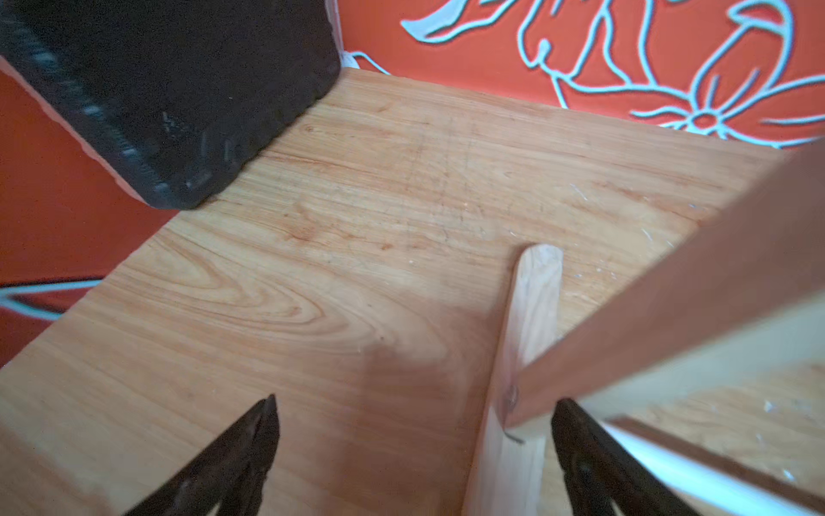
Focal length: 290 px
Operator: How much higher or lower than the tool line is the white rod at (737, 497), as seen by the wrist camera, in cm?
Robot: Down 6.9 cm
Operator: How much approach distance remains between the fingertips and the white rod at (737, 497), in cm?
Robot: 0.9 cm
Operator: gripper has to go right for the white rod at (737, 497)? (yes/no)
Robot: Yes
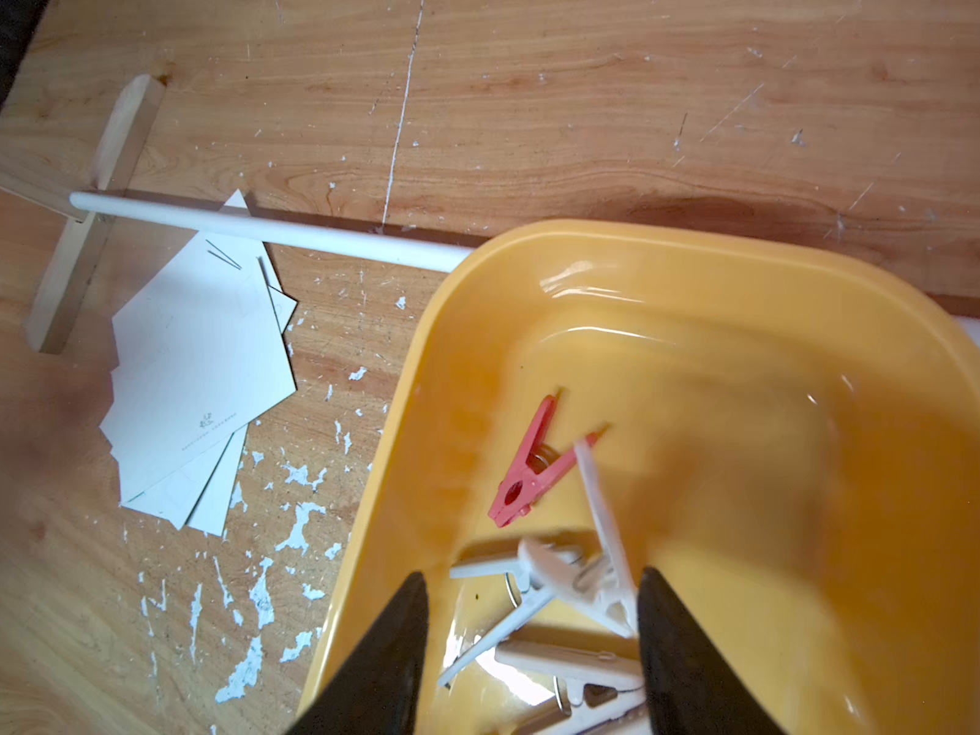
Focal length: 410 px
Operator: How much higher or lower than the tool line is the white rod at (415, 253), as seen by the wrist camera, in cm?
Robot: Up 3.8 cm
Operator: How much approach distance remains between the fingertips and the white rod at (415, 253), in cm?
Robot: 14.8 cm
Operator: gripper has to go right for the yellow tray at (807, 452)? (yes/no)
Robot: Yes
